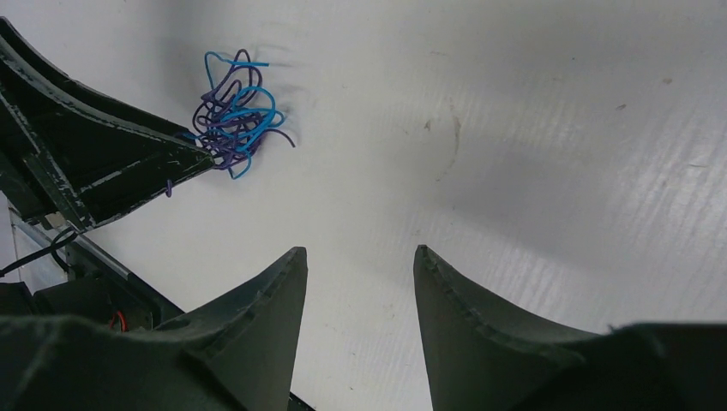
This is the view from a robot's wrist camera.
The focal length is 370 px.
Point (183,330) and point (188,43) differ in depth, and the closer of them is point (183,330).
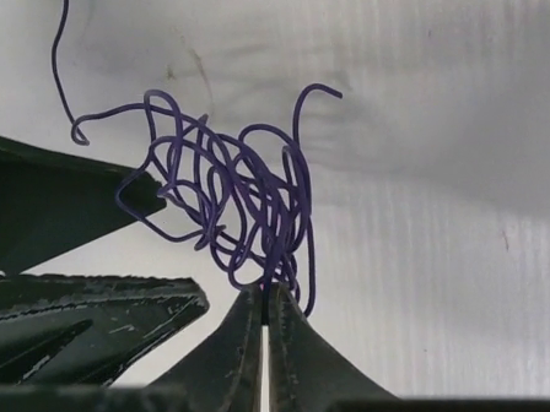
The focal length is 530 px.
Point (197,3) and point (119,124) differ in depth, and the closer of them is point (197,3).
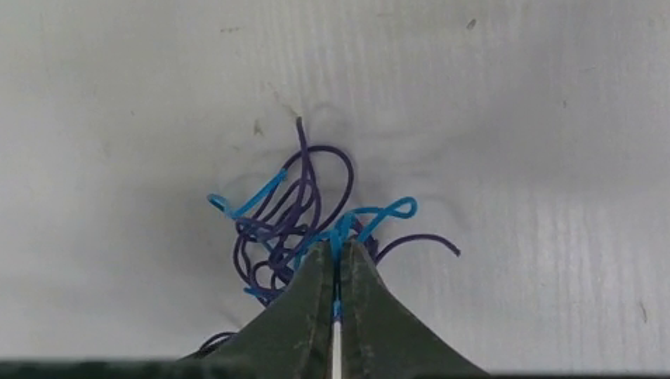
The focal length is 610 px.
Point (526,202) and point (323,292) differ in depth, and the closer of them is point (323,292).
